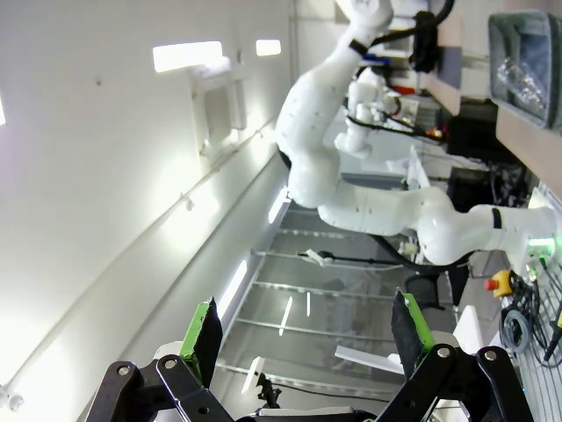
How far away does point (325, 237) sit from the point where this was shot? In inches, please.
Looks like 178 in.

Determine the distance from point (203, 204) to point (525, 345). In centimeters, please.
Estimated: 242 cm.

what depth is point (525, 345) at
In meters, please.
Around 0.63 m.

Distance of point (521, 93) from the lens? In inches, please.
That's 22 in.

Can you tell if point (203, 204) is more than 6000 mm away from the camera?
No

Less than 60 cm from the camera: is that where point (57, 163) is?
No

